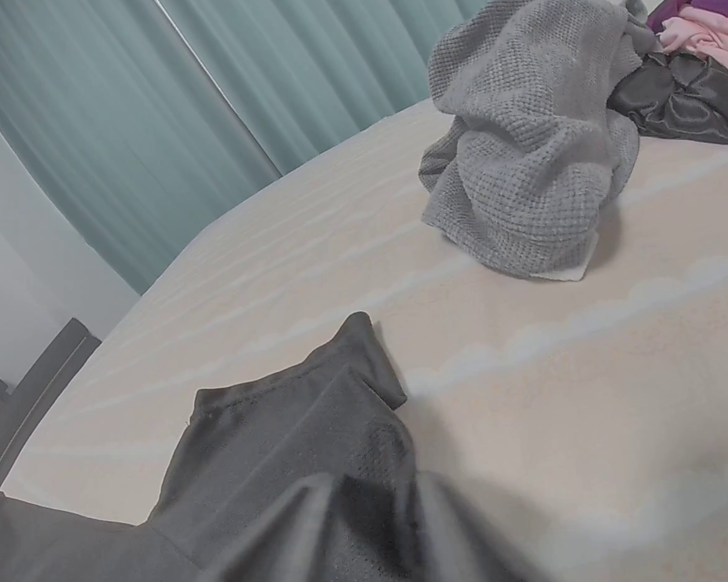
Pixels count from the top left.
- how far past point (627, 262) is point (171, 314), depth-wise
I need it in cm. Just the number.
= 37.5
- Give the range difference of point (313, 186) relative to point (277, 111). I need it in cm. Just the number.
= -69.2
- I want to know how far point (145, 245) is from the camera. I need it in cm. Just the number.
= 198.5
